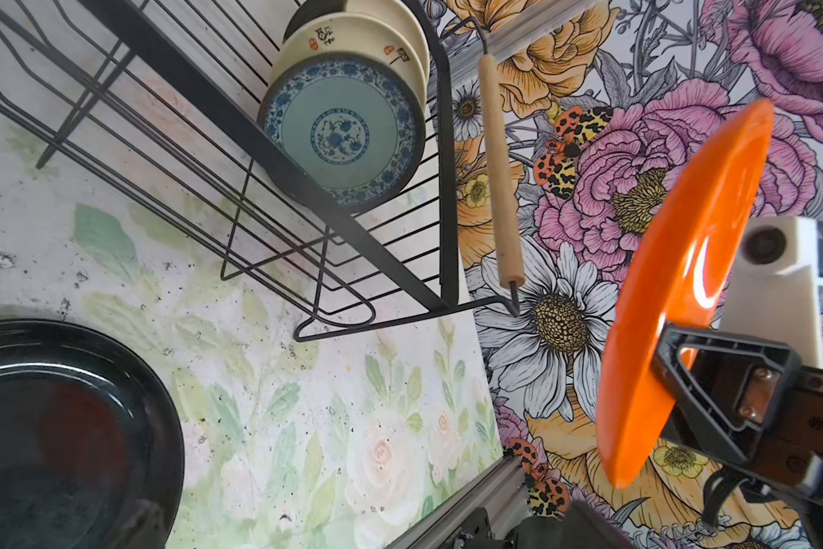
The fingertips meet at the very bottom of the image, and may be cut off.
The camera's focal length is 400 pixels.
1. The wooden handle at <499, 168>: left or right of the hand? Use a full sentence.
The wooden handle at <499, 168> lies to the gripper's right.
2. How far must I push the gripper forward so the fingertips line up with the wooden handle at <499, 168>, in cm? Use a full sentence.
To be level with the wooden handle at <499, 168>, the gripper must still advance 28.5 cm.
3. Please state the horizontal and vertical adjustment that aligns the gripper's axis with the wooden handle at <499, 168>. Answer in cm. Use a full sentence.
In the gripper frame, pointing the fingers straight at the wooden handle at <499, 168> calls for a shift of 11.6 cm right and 2.7 cm up.
